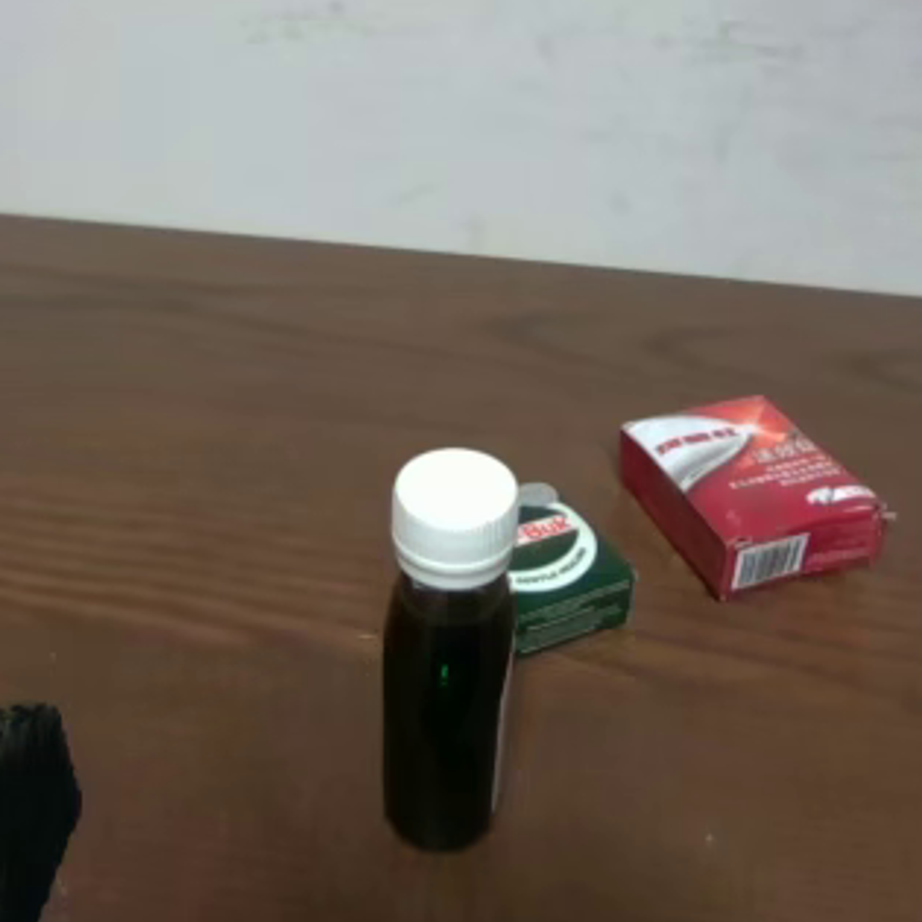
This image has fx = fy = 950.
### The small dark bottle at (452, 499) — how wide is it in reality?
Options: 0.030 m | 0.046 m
0.030 m

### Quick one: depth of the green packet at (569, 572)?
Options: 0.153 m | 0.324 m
0.324 m

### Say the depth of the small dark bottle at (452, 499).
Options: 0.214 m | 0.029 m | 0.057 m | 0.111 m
0.214 m

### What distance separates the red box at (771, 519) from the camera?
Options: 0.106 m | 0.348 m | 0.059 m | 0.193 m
0.348 m

